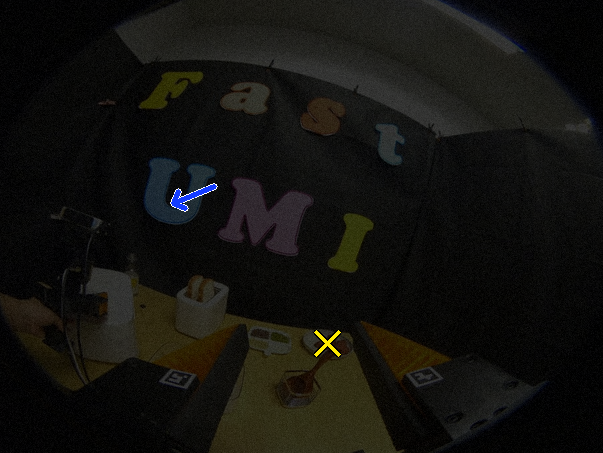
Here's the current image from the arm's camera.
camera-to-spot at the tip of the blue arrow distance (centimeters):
81
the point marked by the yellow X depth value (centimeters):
69
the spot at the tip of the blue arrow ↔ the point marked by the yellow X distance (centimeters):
91
